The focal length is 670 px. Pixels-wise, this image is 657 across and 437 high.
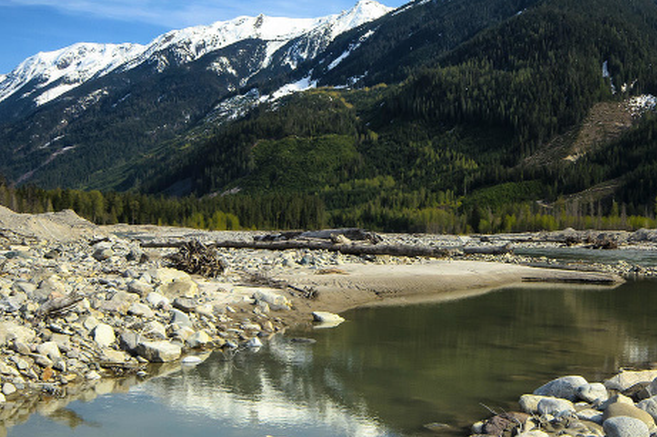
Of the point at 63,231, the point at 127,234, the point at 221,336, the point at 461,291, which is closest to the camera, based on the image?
the point at 221,336

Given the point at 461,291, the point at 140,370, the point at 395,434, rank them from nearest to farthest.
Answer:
the point at 395,434 → the point at 140,370 → the point at 461,291

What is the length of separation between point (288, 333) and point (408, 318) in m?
5.18

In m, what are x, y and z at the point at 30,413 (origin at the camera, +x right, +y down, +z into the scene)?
(-4.91, 3.33, 12.07)

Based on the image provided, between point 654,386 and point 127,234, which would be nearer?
point 654,386

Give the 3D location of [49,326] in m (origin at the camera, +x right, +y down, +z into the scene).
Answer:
(-6.03, 2.45, 15.88)

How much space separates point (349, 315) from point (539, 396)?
1378cm

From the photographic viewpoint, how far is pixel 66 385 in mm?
13781

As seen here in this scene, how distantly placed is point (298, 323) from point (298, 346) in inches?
158

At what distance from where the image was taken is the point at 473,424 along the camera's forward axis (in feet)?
34.2

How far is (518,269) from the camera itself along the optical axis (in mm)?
42722

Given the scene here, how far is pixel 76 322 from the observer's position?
53.8 feet

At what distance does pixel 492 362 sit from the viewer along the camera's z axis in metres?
15.8

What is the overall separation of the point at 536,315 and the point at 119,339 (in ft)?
49.2

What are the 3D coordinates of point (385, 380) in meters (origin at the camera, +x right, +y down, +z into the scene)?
(1.24, 3.48, 14.10)

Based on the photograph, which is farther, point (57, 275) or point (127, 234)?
point (127, 234)

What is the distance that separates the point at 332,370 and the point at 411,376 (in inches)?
73.9

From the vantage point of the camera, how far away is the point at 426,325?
72.3 feet

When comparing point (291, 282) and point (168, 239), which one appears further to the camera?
point (168, 239)

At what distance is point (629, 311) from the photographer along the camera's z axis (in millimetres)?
24841

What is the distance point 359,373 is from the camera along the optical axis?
14.9 meters

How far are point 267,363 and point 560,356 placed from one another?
728cm

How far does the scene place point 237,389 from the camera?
13614mm
